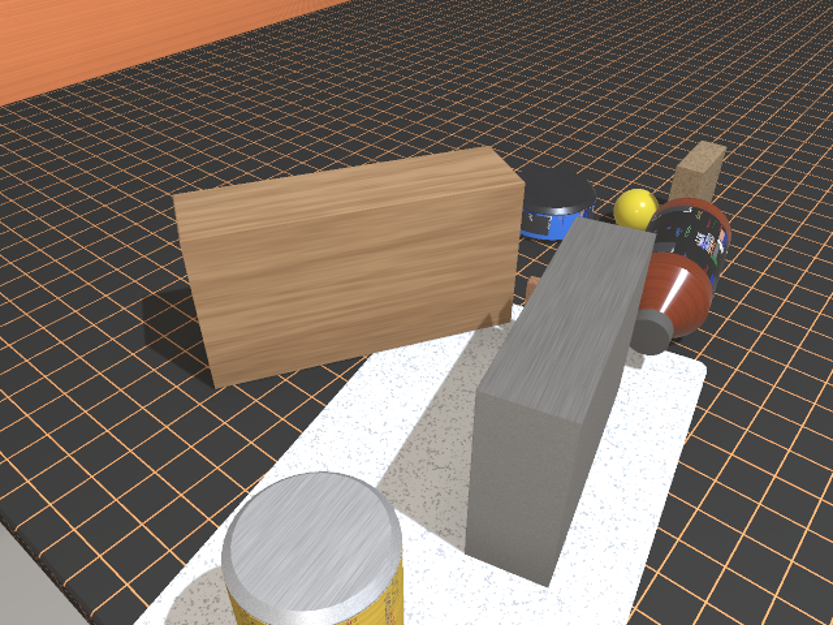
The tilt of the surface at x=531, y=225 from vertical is 0 degrees.
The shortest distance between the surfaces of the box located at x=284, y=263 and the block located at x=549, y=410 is 0.057 m.
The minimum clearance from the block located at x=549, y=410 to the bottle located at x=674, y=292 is 0.021 m.
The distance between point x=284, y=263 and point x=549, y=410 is 0.216 m.
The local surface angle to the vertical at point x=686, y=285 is 46 degrees.
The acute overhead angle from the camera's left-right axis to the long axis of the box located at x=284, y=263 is 19 degrees.
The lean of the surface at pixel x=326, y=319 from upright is 0 degrees.
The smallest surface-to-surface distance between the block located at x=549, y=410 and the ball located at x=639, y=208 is 0.195 m.
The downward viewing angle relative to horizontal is 38 degrees.
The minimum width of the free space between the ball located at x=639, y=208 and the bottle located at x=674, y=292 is 0.026 m.
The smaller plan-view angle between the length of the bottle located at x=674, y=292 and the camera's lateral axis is 63 degrees.
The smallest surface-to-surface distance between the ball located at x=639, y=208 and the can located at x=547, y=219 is 0.017 m.
